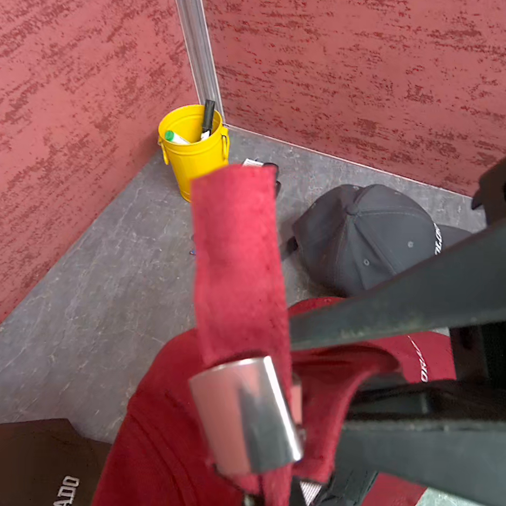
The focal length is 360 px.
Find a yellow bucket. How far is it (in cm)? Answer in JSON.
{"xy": [198, 157], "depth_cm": 55.1}
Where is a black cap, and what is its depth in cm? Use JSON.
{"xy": [364, 232], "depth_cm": 43.1}
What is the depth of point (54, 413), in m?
0.453
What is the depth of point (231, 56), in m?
0.690
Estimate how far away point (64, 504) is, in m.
0.332
